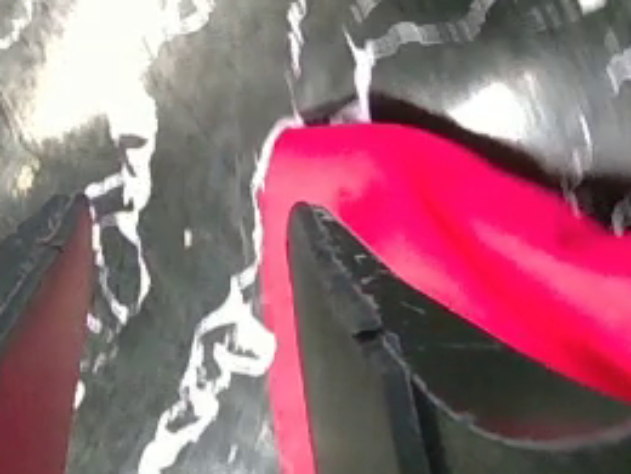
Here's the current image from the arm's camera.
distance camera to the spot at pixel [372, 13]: 237 mm
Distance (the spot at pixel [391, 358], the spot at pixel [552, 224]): 154 mm
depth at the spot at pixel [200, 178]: 260 mm
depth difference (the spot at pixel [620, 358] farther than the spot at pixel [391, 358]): 140 mm
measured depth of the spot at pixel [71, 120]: 258 mm
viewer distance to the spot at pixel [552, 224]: 237 mm
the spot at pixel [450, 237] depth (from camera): 234 mm
